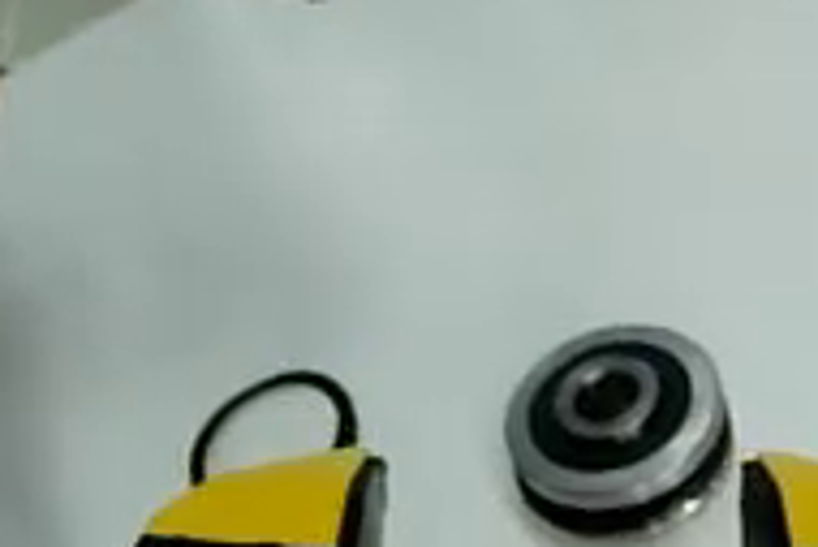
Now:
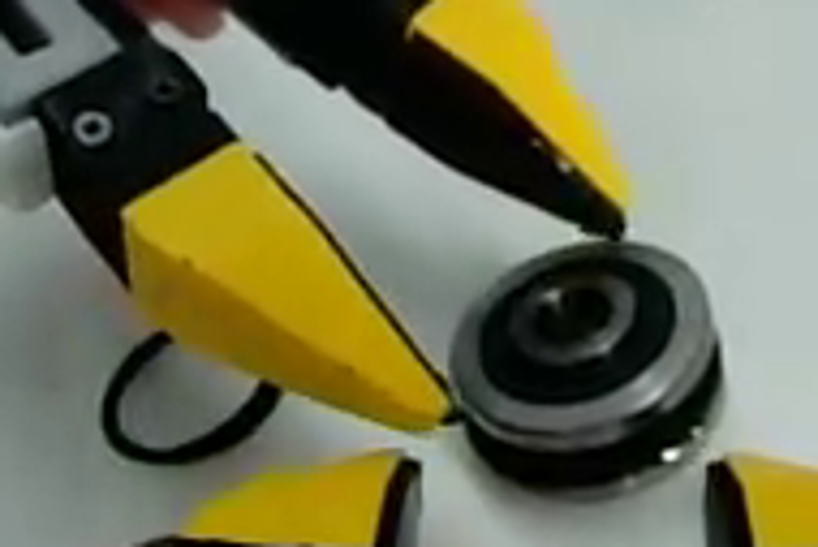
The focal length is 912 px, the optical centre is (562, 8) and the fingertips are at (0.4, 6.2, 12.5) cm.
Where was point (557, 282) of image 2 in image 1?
[592, 364]
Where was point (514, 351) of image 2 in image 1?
[557, 425]
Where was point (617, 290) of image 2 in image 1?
[644, 373]
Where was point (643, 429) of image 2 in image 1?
[668, 489]
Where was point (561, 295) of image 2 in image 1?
[596, 377]
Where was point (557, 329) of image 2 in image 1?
[593, 408]
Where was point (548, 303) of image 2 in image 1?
[585, 384]
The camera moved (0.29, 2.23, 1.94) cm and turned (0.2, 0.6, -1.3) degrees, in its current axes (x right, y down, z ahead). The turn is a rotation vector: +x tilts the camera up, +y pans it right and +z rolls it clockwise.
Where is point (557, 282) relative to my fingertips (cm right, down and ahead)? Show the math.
In image 1: (592, 364)
Lens distortion: too large to triangulate
Depth by eye ≈ 14.3 cm
Right of the camera = (x − centre x) × depth / focal length = (557 − 562) × 14.3 / 912 = -0.1 cm
Down from the camera = (y − centre y) × depth / focal length = (282 − 8) × 14.3 / 912 = 4.3 cm
From the fingertips = (right, down, depth) − fingertips = (-0.1, 4.3, 14.3) − (0.4, 6.2, 12.5) = (-0.5, -1.9, 1.8) cm
Would closing now pinch that exact spot? no
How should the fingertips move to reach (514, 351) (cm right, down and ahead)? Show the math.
In image 1: (557, 425)
Lens distortion: too large to triangulate
Depth by eye ≈ 13.2 cm
Right of the camera ≈ -0.7 cm
Down from the camera ≈ 5.2 cm
From the fingertips = (right, down, depth) − fingertips = (-0.7, 5.2, 13.2) − (0.4, 6.2, 12.5) = (-1.1, -1.0, 0.7) cm
Would closing now pinch that exact spot? maybe
